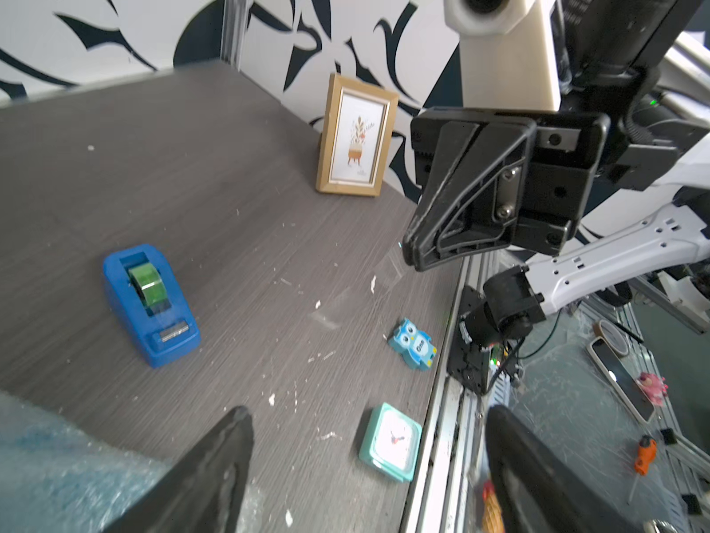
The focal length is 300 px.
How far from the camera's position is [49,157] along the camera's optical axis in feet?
1.35

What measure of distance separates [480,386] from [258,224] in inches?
17.19

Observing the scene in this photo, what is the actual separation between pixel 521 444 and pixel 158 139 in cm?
62.3

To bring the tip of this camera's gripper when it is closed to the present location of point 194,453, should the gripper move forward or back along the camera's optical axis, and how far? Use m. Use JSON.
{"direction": "back", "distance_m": 0.022}

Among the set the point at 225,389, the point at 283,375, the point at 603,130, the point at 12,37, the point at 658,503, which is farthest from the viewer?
the point at 658,503

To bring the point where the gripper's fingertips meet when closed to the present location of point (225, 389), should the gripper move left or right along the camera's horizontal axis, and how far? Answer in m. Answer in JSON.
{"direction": "left", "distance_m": 0.148}

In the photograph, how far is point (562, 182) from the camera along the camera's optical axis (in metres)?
0.15

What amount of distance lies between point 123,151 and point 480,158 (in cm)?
54.3

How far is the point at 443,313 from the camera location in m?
0.55

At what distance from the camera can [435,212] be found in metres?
0.13

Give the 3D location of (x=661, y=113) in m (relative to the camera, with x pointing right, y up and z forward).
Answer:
(0.233, 0.109, 0.214)

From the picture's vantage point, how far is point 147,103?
1.800 feet

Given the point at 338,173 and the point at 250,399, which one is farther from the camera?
the point at 338,173

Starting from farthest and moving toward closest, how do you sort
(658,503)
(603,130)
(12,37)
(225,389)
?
(658,503) > (12,37) > (225,389) > (603,130)

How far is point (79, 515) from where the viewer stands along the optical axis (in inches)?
8.07

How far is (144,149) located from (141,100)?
132mm

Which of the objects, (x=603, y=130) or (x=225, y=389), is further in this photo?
(x=225, y=389)

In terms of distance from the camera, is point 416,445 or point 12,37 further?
point 12,37

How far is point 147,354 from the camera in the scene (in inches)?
12.22

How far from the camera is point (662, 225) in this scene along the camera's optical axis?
358 millimetres

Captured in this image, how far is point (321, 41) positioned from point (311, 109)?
0.15 m

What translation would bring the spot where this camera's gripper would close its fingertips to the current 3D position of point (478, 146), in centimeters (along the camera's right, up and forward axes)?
(5.8, 10.2, 4.5)

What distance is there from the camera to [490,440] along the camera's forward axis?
93 mm

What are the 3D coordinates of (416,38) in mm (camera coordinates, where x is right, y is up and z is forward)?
(128, 447, 604)

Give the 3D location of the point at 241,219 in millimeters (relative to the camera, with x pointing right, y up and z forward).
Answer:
(-182, 73, 484)

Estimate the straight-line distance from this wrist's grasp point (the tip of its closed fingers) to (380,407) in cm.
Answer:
30.6

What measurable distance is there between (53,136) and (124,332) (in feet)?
1.03
